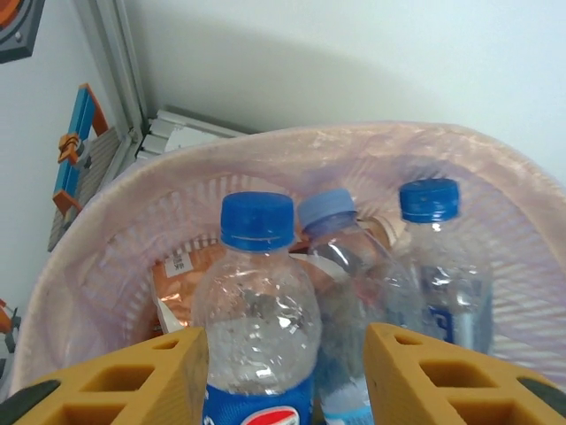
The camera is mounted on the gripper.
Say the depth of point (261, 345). Somewhere near 137 mm.
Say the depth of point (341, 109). Somewhere near 491 mm.
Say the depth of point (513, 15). Somewhere near 335 mm.
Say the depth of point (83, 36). Somewhere near 366 mm.
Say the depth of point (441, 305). Somewhere near 188 mm.
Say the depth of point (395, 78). Somewhere near 426 mm.
